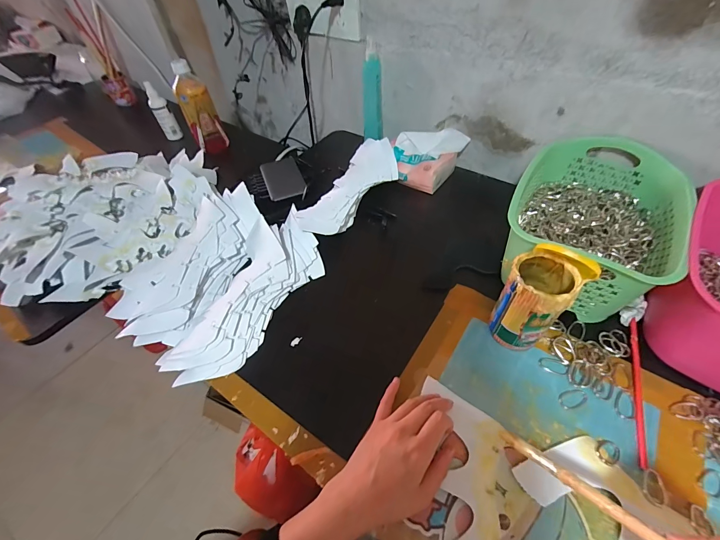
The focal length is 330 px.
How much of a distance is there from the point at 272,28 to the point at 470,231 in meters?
0.588

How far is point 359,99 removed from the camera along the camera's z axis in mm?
724

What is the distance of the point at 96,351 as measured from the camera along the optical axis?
48.81 inches

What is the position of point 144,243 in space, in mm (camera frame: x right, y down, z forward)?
(-347, -43, 528)

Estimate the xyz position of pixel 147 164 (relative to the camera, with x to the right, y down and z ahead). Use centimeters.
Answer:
(-44.1, -22.0, 67.9)

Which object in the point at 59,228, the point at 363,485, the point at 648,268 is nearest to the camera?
the point at 363,485

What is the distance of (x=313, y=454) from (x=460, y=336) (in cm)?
23.2

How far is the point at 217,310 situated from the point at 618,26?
2.105 feet

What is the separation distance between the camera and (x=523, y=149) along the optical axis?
1.917ft

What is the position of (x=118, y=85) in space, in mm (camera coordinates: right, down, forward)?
(-666, -508, 903)

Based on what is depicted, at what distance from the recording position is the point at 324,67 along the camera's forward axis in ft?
2.355

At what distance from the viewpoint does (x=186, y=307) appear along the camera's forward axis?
0.461 metres

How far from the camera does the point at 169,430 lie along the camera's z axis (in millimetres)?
1074

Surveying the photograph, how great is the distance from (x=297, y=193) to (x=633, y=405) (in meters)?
0.582

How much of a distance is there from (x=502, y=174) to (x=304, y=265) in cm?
42.3

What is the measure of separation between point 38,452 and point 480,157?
1.588 m

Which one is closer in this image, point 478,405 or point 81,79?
point 478,405

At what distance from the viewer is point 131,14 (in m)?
0.799

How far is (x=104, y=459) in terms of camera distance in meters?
1.074

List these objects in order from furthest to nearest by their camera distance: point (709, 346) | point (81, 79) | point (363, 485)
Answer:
point (81, 79) > point (709, 346) > point (363, 485)

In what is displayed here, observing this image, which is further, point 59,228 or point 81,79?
point 81,79

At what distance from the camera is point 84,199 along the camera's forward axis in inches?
22.30
